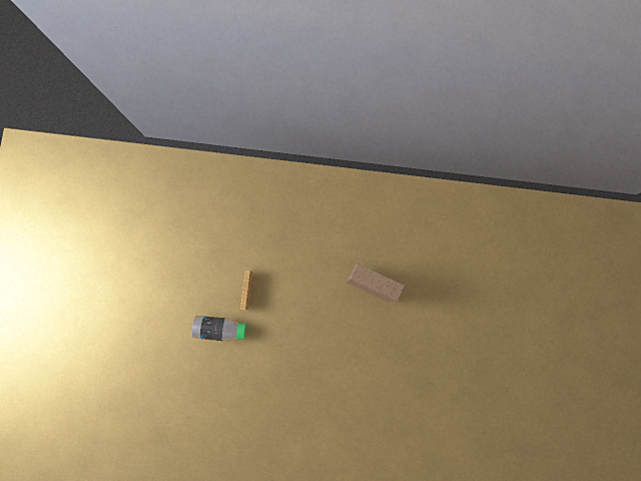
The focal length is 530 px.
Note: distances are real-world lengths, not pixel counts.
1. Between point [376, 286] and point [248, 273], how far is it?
24.2 centimetres
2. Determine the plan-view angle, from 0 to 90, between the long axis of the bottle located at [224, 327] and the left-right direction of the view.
5°
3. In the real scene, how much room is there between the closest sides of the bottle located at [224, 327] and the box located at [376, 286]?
20.3 centimetres
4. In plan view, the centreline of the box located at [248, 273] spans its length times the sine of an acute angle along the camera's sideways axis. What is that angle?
2°
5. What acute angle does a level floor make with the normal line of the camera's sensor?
82°
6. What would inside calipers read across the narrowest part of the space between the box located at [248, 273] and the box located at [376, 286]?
18.0 centimetres
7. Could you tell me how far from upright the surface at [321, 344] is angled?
90°
